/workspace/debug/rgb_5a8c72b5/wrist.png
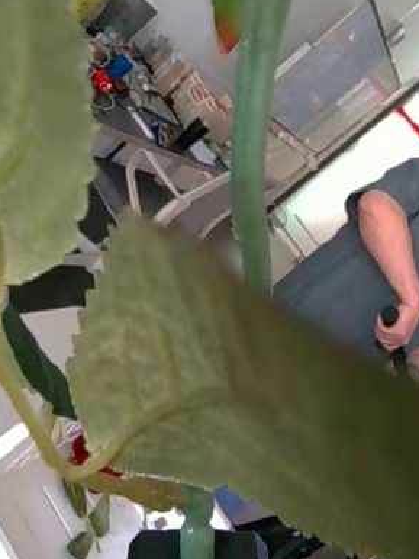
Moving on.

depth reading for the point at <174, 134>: 252cm
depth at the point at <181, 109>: 273cm
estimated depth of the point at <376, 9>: 372cm
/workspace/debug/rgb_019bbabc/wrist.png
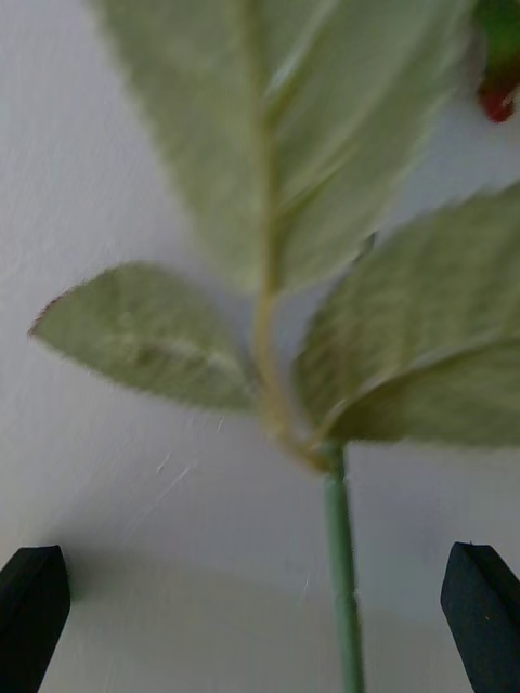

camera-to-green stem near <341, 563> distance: 11cm
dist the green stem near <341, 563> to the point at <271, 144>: 10cm
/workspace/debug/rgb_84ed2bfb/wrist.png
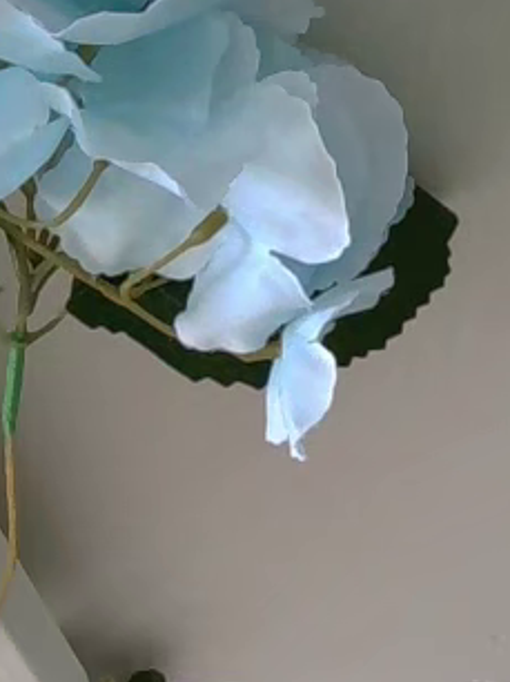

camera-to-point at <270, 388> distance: 18cm
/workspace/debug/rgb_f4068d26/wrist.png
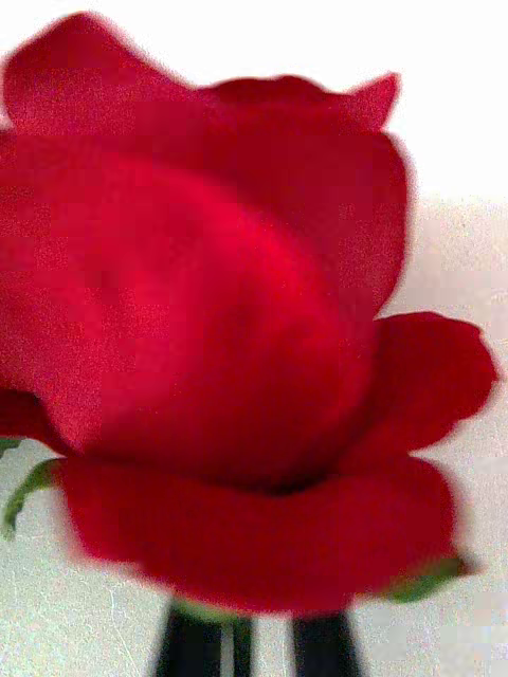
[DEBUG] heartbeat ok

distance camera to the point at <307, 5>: 10cm
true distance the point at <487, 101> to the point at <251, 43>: 6cm
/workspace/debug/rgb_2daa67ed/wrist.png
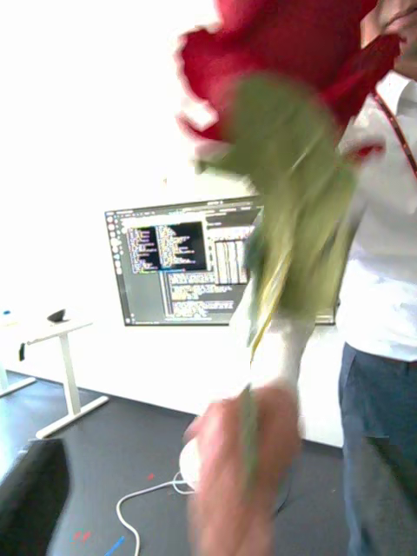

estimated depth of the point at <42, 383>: 333cm
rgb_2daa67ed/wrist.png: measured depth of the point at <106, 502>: 169cm
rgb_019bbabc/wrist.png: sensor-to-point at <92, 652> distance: 10cm
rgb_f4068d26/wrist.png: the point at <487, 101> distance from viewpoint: 10cm
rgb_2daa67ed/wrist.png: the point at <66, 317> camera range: 280cm
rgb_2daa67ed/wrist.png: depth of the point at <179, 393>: 242cm
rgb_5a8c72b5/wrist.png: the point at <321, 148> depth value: 532cm
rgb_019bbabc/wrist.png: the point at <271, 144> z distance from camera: 9cm
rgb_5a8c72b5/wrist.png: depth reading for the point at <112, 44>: 233cm
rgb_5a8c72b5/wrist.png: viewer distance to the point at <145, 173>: 249cm
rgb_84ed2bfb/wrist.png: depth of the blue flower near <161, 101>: 15cm
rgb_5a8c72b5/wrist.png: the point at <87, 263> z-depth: 247cm
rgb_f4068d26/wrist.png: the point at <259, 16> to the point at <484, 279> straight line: 9cm
